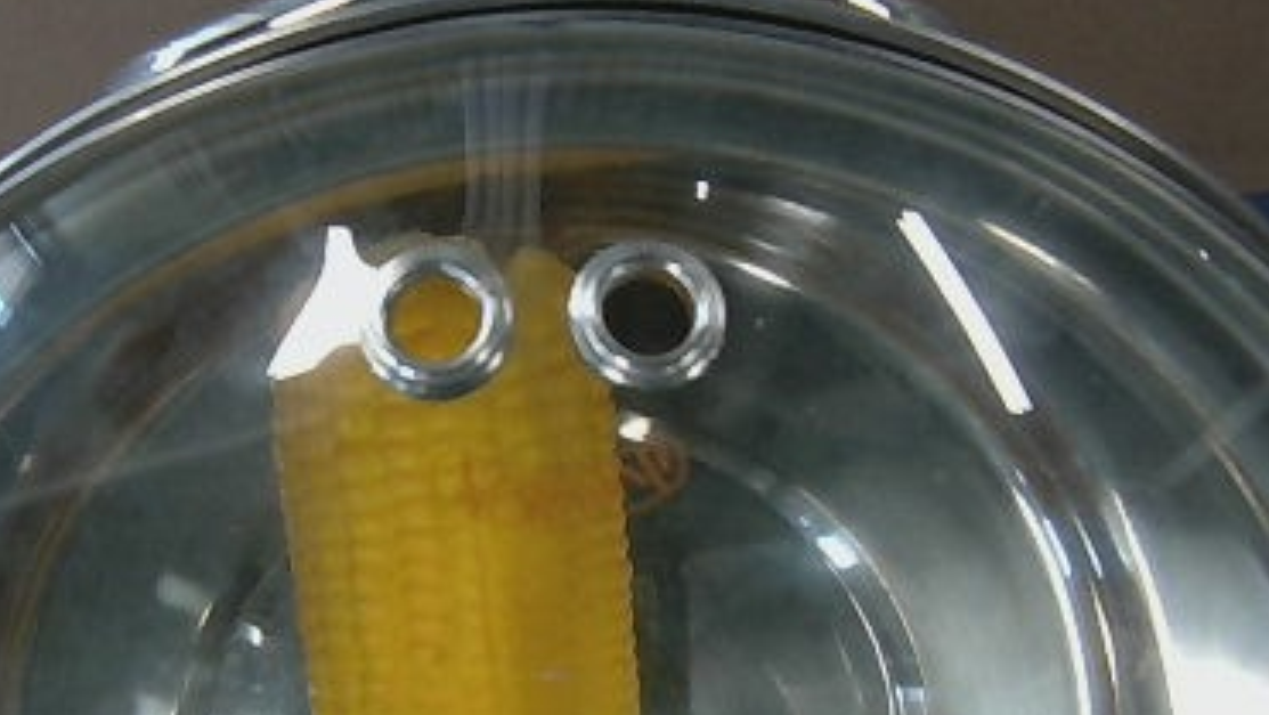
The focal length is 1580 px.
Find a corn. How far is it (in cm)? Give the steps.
Position in the image: (456, 528)
Edges: (297, 608), (626, 563)
Apparent size = sqrt((626 - 297)**2 + (608 - 563)**2) = 332 px
Actual size ~ 4.8 cm
Distance = focal length * actual size / apparent size = 1580 * 4.8 / 332 = 22.8 cm
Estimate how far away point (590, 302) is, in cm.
21.6
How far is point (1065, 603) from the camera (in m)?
0.25
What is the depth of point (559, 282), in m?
0.21
